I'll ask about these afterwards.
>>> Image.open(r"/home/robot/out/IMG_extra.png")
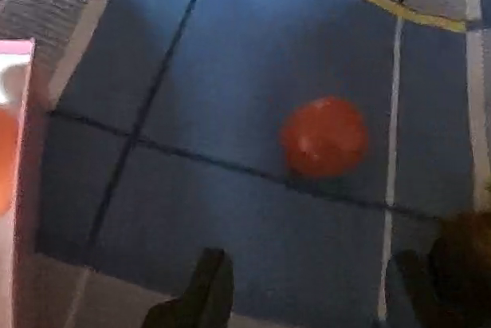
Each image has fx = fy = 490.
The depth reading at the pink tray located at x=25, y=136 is 124 millimeters.
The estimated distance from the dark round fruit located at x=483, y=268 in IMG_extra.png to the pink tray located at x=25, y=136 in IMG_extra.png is 145 millimeters.
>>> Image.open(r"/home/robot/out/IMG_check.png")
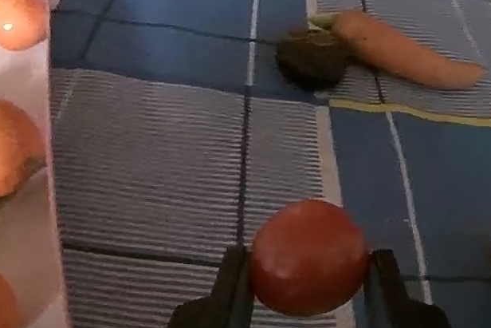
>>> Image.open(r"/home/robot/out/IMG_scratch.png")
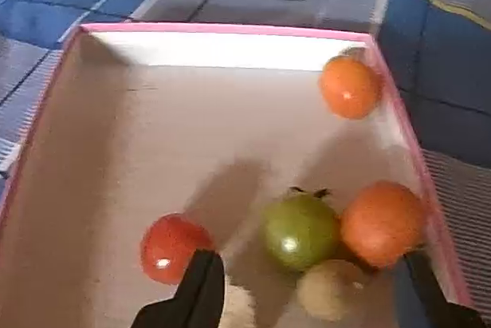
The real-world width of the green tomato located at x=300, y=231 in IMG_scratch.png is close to 32 millimeters.
